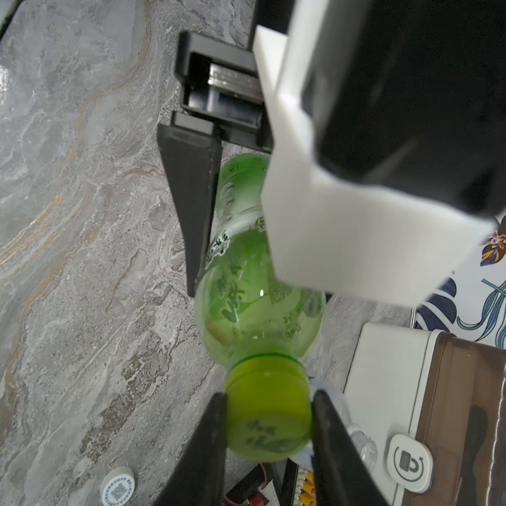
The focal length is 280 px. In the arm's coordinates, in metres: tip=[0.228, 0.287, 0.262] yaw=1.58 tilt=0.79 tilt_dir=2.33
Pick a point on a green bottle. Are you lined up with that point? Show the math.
Green bottle: pixel (243, 297)
Going straight down, the gripper lands at: (273, 409)
Offset right in the image ~ -0.007 m
Offset up in the image ~ 0.035 m
Image right, in the arm's axes = (cos(yaw), sin(yaw)) = (cos(1.58), sin(1.58)) = (-0.009, 1.000)
Image up, in the arm's axes = (-sin(yaw), cos(yaw)) = (-1.000, -0.009)
Move = offset right * image right + offset up * image up = -0.007 * (-0.009, 1.000) + 0.035 * (-1.000, -0.009) = (-0.035, -0.007) m
Target = tip + move = (0.228, 0.287) + (-0.035, -0.007) = (0.193, 0.280) m
Distance to move = sqrt((-0.035)**2 + (-0.007)**2) = 0.036 m
Lined up (within 0.02 m)? 0.036 >= 0.02, so no
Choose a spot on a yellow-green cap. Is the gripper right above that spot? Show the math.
Yellow-green cap: pixel (268, 424)
Going straight down, the gripper lands at: (273, 409)
Offset right in the image ~ -0.007 m
Offset up in the image ~ 0.001 m
Image right, in the arm's axes = (cos(yaw), sin(yaw)) = (cos(1.58), sin(1.58)) = (-0.009, 1.000)
Image up, in the arm's axes = (-sin(yaw), cos(yaw)) = (-1.000, -0.009)
Move = offset right * image right + offset up * image up = -0.007 * (-0.009, 1.000) + 0.001 * (-1.000, -0.009) = (-0.001, -0.007) m
Target = tip + move = (0.228, 0.287) + (-0.001, -0.007) = (0.227, 0.280) m
Distance to move = sqrt((-0.001)**2 + (-0.007)**2) = 0.007 m
Lined up (within 0.02 m)? 0.007 < 0.02, so yes
